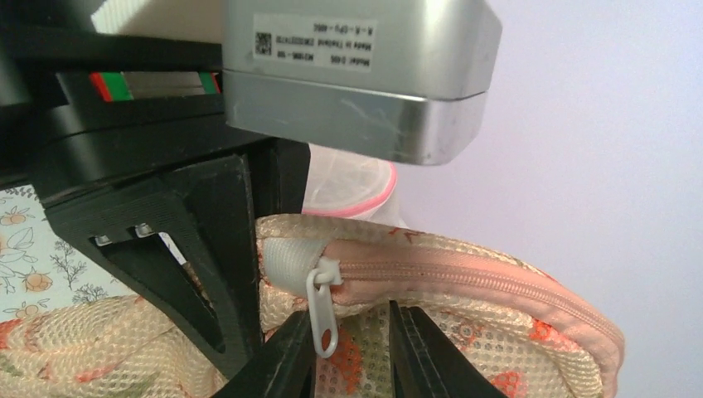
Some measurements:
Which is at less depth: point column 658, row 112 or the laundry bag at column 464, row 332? laundry bag at column 464, row 332
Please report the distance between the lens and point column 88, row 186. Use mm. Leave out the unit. 63
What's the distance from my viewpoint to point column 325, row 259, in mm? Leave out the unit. 86
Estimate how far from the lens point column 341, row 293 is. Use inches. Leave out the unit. 3.4
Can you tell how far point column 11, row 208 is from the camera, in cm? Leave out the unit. 33.0
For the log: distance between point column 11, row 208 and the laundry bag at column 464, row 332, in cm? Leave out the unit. 42.1
